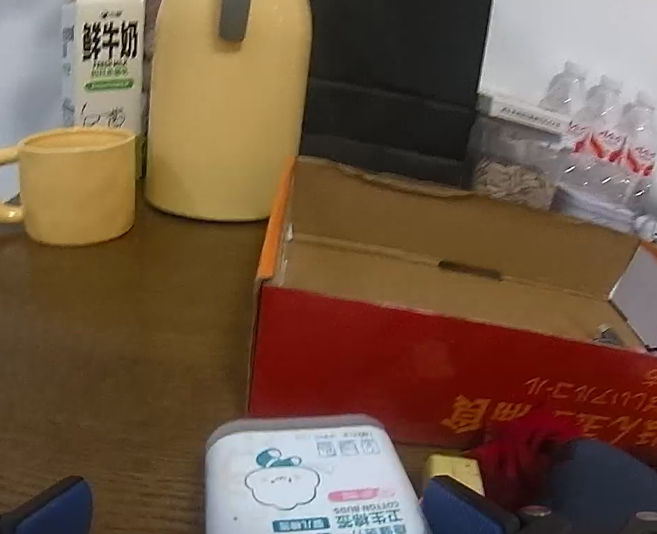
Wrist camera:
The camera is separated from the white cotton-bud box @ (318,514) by 12.4cm.
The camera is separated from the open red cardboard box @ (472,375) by 20.5cm.
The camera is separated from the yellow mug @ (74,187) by 34.5cm.
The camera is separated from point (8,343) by 24.3cm.
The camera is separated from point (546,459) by 17.8cm.
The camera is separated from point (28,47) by 59.2cm.
